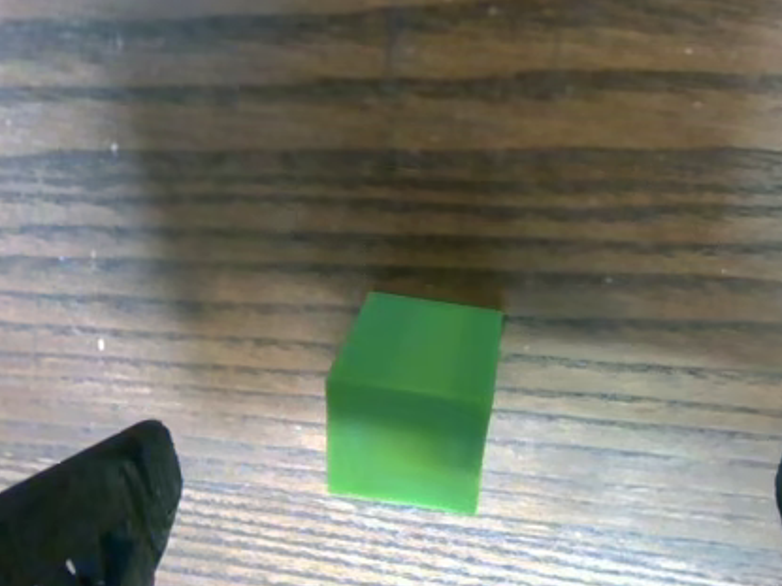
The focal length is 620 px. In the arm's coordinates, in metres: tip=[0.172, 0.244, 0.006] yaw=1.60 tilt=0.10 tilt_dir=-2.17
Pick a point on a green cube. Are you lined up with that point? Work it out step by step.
Green cube: at (417, 400)
Spot straight below the gripper: (481, 455)
Offset right in the picture ≈ -0.010 m
Offset up in the picture ≈ 0.012 m
Picture right, in the arm's axes = (cos(yaw), sin(yaw)) = (cos(1.60), sin(1.60)) = (-0.029, 1.000)
Picture up, in the arm's axes = (-sin(yaw), cos(yaw)) = (-1.000, -0.029)
Move = offset right · picture right + offset up · picture up = -0.010 · (-0.029, 1.000) + 0.012 · (-1.000, -0.029) = (-0.012, -0.010) m
Target = tip + move = (0.172, 0.244) + (-0.012, -0.010) = (0.160, 0.234) m
Distance to move = √((-0.012)² + (-0.010)²) = 0.016 m
Lined up (within 0.02 m)? 0.016 < 0.02, so yes
